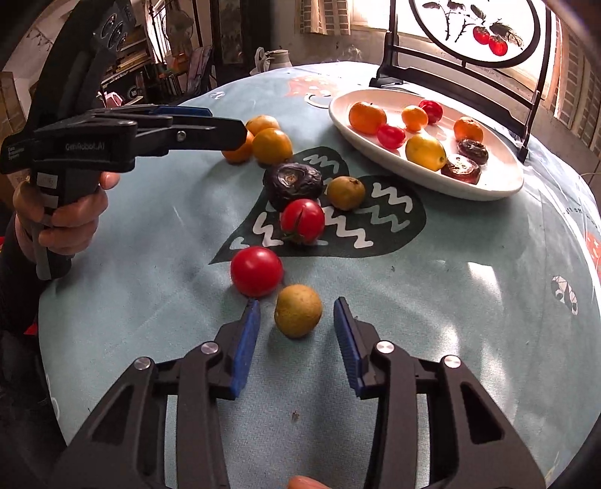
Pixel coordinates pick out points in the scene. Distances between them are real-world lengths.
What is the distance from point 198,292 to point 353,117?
0.234 metres

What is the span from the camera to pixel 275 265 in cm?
13.1

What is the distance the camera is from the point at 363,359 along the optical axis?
7.1 cm

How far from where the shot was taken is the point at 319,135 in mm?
249

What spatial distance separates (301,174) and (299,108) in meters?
0.196

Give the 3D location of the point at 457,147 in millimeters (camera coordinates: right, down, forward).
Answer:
(199, -122, 217)

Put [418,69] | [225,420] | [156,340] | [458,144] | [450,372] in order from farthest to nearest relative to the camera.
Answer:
[418,69], [458,144], [156,340], [225,420], [450,372]

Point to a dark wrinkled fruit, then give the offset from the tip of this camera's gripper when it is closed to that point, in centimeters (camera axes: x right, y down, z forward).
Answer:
(293,184), offset (-0.4, -8.2, 4.1)

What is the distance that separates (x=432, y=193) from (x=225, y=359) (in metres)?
0.210

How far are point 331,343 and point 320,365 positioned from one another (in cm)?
1.4

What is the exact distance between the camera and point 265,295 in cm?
13.4

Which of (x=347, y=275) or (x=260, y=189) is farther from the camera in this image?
(x=260, y=189)

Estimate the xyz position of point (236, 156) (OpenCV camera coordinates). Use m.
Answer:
(-0.062, -0.090, 0.218)

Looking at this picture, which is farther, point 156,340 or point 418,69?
point 418,69

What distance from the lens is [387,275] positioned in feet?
0.466

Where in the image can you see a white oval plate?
(500, 181)

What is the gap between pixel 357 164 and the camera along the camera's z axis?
0.209m

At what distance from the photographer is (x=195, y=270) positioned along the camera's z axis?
0.496ft

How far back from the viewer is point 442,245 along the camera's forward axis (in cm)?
14.9
